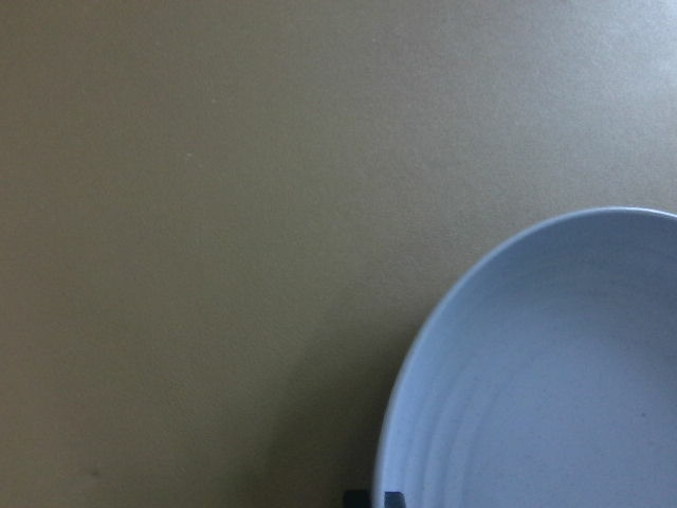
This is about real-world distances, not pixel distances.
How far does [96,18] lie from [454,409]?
0.600ft

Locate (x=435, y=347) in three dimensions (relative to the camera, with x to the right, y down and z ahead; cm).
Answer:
(3.3, 3.1, 16.9)

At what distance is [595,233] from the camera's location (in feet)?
0.59

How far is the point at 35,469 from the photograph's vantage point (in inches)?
5.44

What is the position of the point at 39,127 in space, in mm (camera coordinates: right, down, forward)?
(-96, -41, 157)

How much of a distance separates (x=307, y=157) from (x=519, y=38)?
11.8 cm

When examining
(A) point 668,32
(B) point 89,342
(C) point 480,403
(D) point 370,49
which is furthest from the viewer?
(A) point 668,32

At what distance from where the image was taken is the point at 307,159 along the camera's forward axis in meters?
0.18

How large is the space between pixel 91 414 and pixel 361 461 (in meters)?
0.09

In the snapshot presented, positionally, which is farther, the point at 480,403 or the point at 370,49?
the point at 370,49

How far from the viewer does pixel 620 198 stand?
21.7cm

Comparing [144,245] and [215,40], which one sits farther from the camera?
[215,40]

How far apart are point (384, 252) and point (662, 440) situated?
0.413 feet

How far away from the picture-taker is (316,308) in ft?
0.56

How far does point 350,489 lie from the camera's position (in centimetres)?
16.1

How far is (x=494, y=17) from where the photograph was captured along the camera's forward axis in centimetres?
21.9

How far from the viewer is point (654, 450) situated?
0.18 meters

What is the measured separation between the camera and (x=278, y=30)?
188 mm

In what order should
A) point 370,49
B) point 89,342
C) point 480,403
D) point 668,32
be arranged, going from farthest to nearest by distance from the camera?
point 668,32 → point 370,49 → point 480,403 → point 89,342

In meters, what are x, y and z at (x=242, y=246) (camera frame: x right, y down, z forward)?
(-0.033, -0.004, 0.167)

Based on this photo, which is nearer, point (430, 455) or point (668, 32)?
point (430, 455)

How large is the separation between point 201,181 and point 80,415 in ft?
0.27
